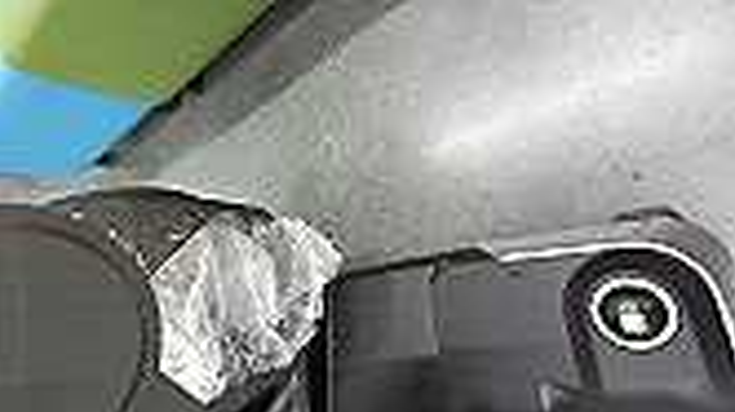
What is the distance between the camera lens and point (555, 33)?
0.616 m

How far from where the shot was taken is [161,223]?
0.444 m

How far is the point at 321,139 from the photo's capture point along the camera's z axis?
0.875m

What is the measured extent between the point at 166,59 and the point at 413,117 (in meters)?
0.590

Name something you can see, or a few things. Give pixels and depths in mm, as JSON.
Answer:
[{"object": "grey floor", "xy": [382, 166], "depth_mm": 779}]

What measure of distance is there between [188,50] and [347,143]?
0.425 meters

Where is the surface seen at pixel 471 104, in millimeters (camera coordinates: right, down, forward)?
(178, -174, 685)

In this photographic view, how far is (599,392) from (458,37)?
58.9 centimetres

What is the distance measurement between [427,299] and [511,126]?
34.2cm

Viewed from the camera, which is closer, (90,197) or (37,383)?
(37,383)

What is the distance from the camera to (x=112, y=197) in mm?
460

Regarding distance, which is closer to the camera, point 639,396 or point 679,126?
point 639,396

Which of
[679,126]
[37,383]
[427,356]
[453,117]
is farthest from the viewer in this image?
[453,117]

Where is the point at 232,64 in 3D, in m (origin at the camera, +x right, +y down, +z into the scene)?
(-0.363, -0.382, 1.077)

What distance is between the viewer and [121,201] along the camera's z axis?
17.88 inches

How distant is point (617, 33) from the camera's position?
0.569 metres

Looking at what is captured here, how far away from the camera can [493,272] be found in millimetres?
373

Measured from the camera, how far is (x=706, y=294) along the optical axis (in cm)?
27.7
